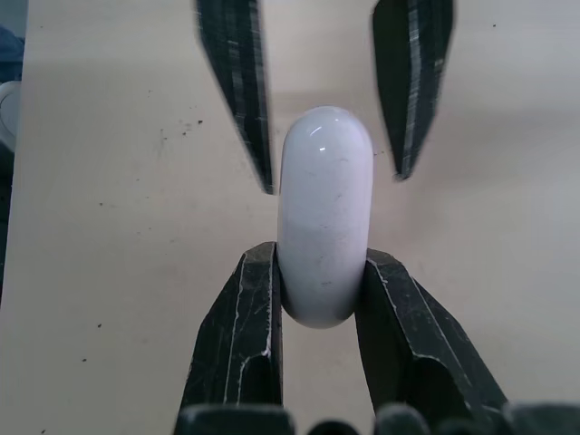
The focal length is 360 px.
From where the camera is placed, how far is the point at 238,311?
0.216 feet

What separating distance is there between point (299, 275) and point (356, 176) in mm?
25

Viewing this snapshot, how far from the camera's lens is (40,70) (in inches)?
6.95

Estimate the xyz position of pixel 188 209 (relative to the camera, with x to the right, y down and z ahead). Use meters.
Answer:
(-0.046, -0.004, 0.156)

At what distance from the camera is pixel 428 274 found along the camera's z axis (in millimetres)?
137

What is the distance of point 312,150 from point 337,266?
25 mm

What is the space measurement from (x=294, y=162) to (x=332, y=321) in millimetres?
37

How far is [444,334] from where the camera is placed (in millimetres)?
63

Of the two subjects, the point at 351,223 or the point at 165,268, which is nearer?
the point at 351,223

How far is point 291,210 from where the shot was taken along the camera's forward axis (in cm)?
7.5

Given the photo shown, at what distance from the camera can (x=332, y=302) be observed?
3.11 inches

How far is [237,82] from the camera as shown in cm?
8.3

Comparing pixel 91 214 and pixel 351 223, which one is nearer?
pixel 351 223

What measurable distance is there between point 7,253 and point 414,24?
0.18 m

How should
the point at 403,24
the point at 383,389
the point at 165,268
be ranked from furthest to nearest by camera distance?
the point at 165,268
the point at 403,24
the point at 383,389

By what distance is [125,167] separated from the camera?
0.531 feet

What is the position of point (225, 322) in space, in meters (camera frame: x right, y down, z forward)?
(-0.012, 0.019, 0.064)
